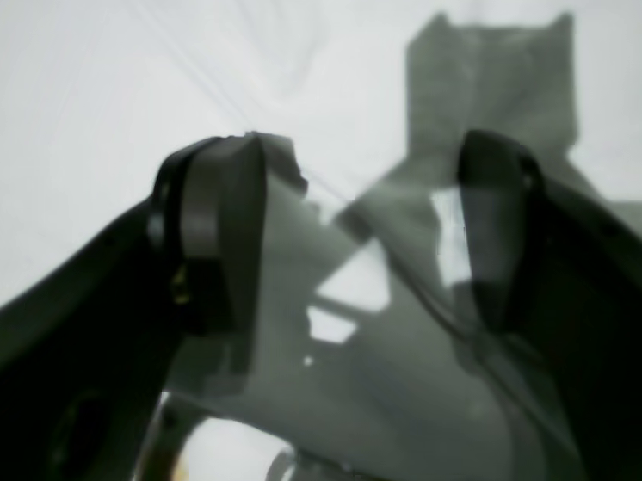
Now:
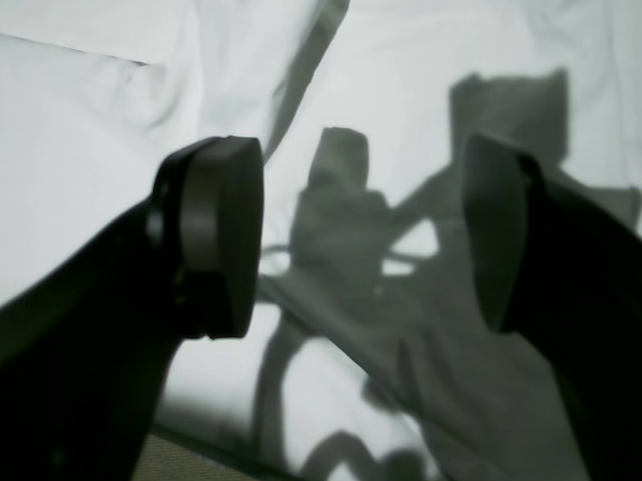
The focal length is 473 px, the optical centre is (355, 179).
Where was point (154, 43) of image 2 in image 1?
hidden
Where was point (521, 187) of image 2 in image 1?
on the gripper
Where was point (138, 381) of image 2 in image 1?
on the gripper
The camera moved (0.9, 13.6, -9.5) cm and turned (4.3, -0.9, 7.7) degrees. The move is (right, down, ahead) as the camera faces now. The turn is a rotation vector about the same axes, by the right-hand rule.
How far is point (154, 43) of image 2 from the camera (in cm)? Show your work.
Match in image 1: hidden, so can't triangulate
Estimated depth ≈ 21.6 cm
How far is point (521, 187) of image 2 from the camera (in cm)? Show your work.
Match in image 1: it moves with the camera, so can't triangulate
Estimated depth ≈ 8.4 cm
